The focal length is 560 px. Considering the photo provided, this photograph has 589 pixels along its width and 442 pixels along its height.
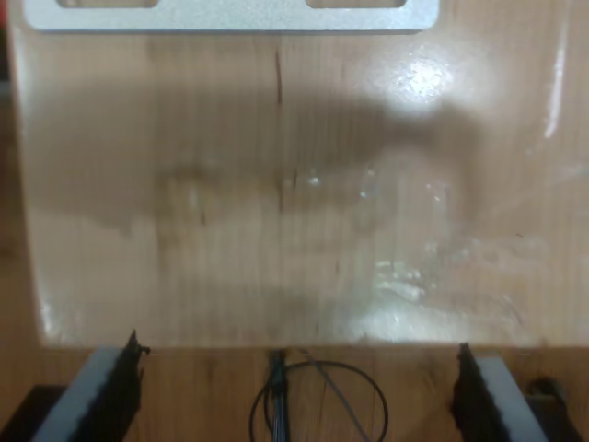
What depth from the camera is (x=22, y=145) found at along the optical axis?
18.1cm

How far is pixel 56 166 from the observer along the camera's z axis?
182 millimetres

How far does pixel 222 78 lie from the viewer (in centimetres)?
17.7

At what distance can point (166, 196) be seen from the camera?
186mm

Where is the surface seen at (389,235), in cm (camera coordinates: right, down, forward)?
(3.0, 0.6, 19.2)

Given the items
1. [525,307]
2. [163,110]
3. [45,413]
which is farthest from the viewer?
[525,307]

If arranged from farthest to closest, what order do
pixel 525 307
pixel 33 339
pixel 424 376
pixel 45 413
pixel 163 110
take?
1. pixel 424 376
2. pixel 33 339
3. pixel 525 307
4. pixel 163 110
5. pixel 45 413

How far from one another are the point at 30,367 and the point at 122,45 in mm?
715

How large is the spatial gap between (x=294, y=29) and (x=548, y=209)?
4.09 inches

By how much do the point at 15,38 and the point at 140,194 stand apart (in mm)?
60

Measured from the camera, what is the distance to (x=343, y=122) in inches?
7.16

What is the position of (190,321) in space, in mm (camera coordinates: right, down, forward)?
(-39, 36, 197)

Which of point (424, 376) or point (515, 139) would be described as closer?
point (515, 139)

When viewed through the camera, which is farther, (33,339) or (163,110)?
(33,339)

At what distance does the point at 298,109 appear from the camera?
18.0 centimetres

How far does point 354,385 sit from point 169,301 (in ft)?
2.268

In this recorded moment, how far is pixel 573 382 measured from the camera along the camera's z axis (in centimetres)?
80.2

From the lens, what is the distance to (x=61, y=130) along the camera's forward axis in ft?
0.589

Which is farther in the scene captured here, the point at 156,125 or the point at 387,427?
the point at 387,427

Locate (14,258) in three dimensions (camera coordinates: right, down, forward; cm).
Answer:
(-37.0, 5.1, 72.9)

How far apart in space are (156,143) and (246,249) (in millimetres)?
46

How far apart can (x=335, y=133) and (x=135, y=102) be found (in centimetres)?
6.4

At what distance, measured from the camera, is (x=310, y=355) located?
2.741ft
